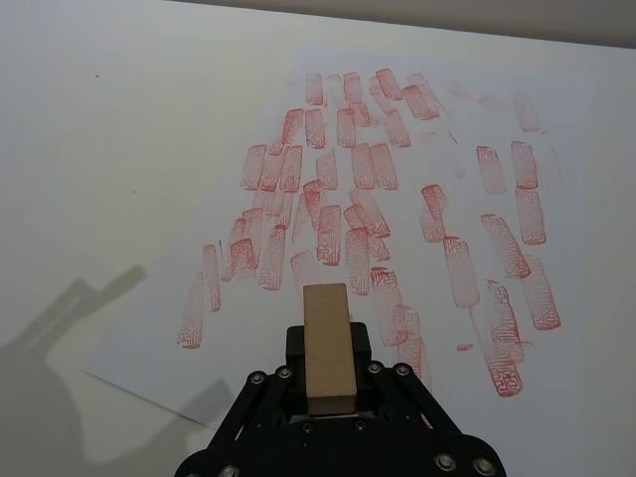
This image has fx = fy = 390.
Input: Compare the depth of the small tan wooden stamp seen at (327, 329) and the surface at (118, 368). Which is farther?
a: the small tan wooden stamp seen at (327, 329)
b: the surface at (118, 368)
Output: b
Input: How far does the surface at (210, 282) lie from the point of view of this shot?
a: 336 mm
b: 205 mm
Output: b
Input: From where this photo was taken, how far away is the surface at (586, 234)?
a: 103 mm
b: 372 mm
c: 54 mm
d: 195 mm
Output: d
